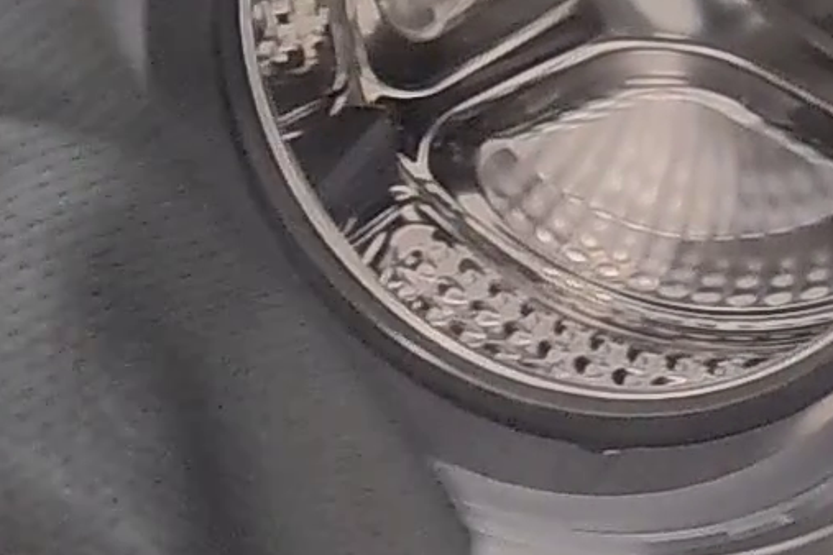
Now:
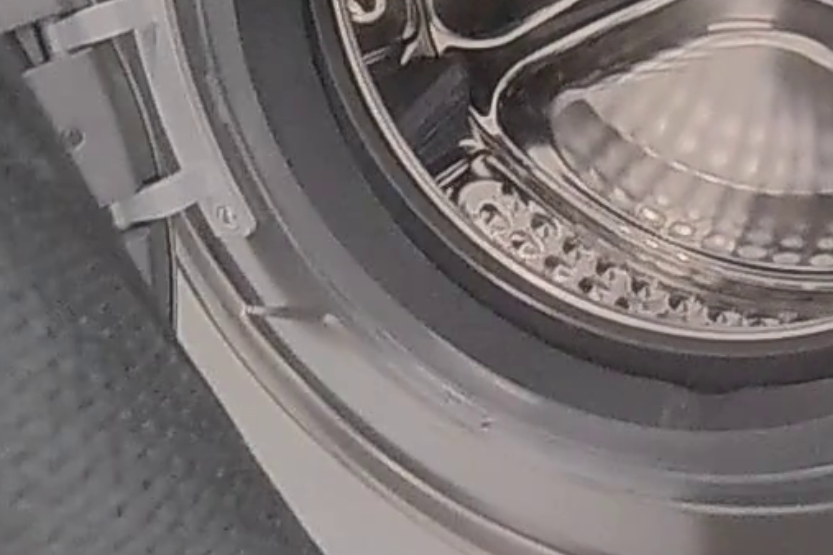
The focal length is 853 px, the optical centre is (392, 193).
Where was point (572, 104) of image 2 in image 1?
[497, 152]
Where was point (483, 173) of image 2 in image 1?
[414, 219]
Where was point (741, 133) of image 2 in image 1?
[665, 175]
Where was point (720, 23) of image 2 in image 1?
[637, 78]
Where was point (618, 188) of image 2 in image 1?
[545, 229]
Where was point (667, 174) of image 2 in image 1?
[591, 217]
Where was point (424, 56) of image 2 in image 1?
[355, 106]
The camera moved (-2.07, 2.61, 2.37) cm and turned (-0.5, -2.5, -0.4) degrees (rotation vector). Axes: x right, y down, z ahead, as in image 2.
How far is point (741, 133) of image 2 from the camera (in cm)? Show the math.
Same point in image 1: (665, 175)
Lens distortion: too large to triangulate
Depth by eye ~ 51.6 cm
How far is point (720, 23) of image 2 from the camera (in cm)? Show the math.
Same point in image 1: (637, 78)
Lens distortion: too large to triangulate
Depth by eye ~ 50.0 cm
